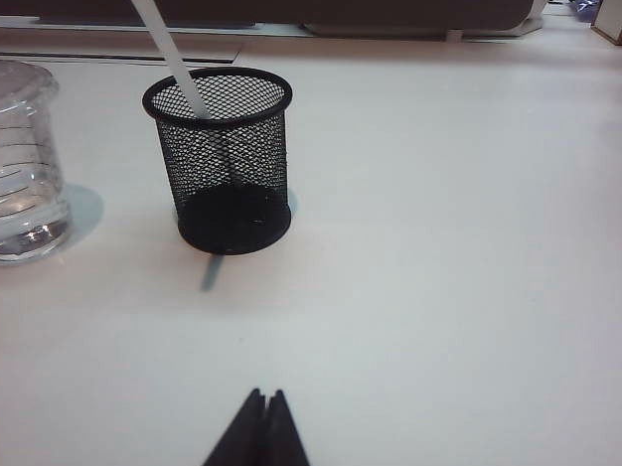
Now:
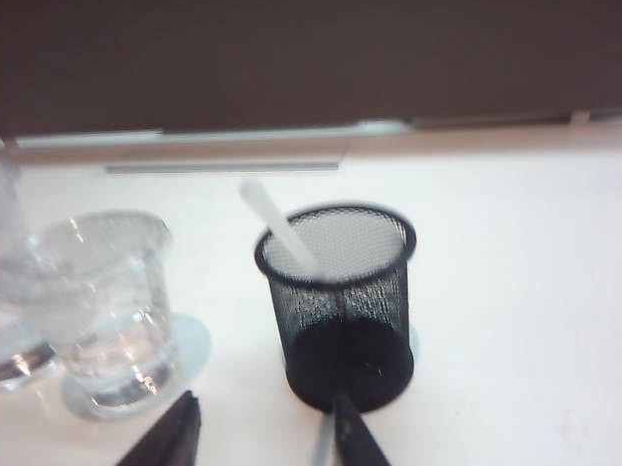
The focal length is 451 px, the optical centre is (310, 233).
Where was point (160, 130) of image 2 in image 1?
[37, 17]
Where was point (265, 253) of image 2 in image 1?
[154, 99]
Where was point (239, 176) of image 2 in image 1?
[128, 66]
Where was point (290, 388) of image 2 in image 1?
[181, 237]
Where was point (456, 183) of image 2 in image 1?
[343, 83]
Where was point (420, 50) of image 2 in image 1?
out of view
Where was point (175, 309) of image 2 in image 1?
[63, 180]
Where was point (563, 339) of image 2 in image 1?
[413, 198]
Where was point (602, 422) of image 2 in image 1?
[432, 250]
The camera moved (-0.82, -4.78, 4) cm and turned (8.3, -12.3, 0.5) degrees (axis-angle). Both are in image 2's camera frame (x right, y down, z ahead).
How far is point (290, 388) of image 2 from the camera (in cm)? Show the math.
Same point in image 1: (181, 237)
Lens distortion: small
Without the rotation = (181, 237) rotated by (-8.3, 12.3, -0.5) degrees = (281, 302)
Disparity in y = 302 - 388 = -86 px
Pixels from centre = 302 - 233 = 69 px
Depth = (focal length * move down - pixels from centre * move ahead) / disparity = (451 * (-4.78) - 69 * 4) / (-86) = (-2155.78 - 276) / (-86) = -2431.78 / (-86) = 28.3 cm
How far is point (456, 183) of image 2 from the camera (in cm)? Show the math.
Same point in image 1: (343, 83)
Lens distortion: small
Without the rotation = (343, 83) rotated by (-8.3, 12.3, -0.5) degrees = (439, 148)
Disparity in y = 148 - 183 = -35 px
Pixels from centre = 148 - 233 = -85 px
Depth = (focal length * move down - pixels from centre * move ahead) / disparity = (451 * (-4.78) - (-85) * 4) / (-35) = (-2155.78 - (-340)) / (-35) = -1815.78 / (-35) = 51.9 cm
